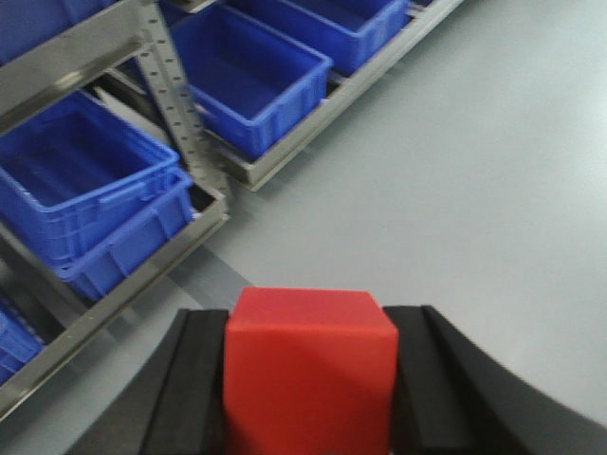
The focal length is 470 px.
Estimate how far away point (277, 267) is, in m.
1.367
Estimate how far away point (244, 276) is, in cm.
135.2
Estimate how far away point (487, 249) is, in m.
1.384
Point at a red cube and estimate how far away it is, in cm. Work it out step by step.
Position in the image: (310, 354)
Endpoints: (225, 371), (395, 371)
Size in the image = 395 - 225 = 170 px
True size ≈ 3.4 cm
Depth = focal length × true size / size in the image = 470 × 3.4 / 170 = 9.4 cm
